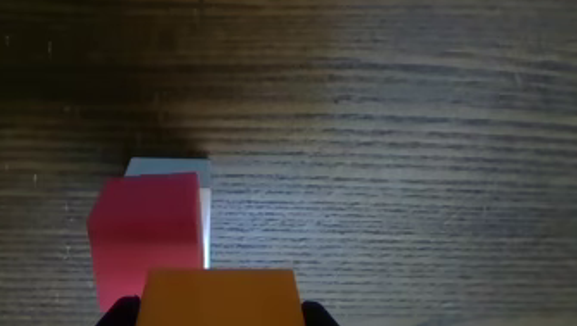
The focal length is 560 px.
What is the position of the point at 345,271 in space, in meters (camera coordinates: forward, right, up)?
(0.199, 0.019, -0.037)

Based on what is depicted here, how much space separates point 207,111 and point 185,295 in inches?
3.78

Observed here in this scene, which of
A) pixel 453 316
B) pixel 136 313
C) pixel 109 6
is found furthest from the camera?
pixel 453 316

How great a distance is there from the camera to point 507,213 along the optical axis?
0.201m

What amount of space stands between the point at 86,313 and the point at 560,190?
0.167 metres

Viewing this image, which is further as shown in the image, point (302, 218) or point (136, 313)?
point (302, 218)

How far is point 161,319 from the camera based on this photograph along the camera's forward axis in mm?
82

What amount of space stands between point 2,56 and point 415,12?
12.8 centimetres

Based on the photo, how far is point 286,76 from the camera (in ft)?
0.575

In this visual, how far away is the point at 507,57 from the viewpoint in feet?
0.604

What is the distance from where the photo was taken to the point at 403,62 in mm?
180

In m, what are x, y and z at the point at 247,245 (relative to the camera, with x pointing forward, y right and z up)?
(0.191, -0.015, -0.028)

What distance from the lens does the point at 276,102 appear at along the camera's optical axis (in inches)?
6.98

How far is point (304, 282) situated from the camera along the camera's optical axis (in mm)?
198

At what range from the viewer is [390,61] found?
0.587ft

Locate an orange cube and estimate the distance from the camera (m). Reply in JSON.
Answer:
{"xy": [221, 323], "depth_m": 0.082}

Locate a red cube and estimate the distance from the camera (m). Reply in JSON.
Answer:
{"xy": [143, 235], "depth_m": 0.133}

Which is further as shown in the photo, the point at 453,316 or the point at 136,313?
the point at 453,316

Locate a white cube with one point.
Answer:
(171, 166)

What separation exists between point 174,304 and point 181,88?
99 millimetres

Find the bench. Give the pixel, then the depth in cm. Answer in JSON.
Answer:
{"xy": [536, 75], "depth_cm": 18.7}
